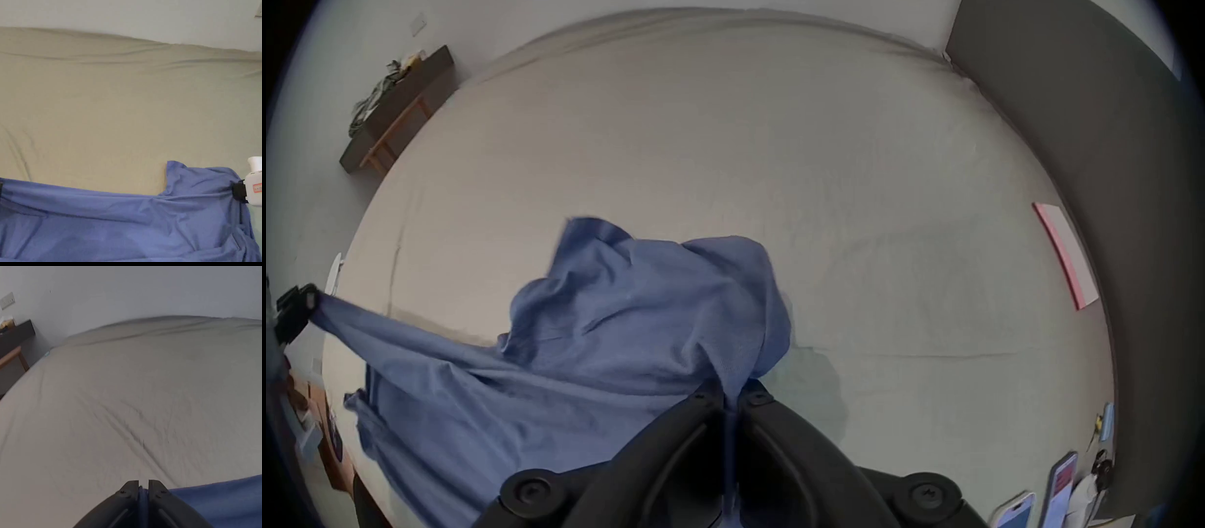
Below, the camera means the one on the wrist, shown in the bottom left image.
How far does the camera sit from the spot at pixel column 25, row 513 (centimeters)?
22.7 cm

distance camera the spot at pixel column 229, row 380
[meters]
0.425 m

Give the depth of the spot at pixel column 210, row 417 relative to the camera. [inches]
13.2 in

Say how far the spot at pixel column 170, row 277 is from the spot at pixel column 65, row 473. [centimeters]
118.2 cm

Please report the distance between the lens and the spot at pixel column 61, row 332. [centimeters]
121.2 cm

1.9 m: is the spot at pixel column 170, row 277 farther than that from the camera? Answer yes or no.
no

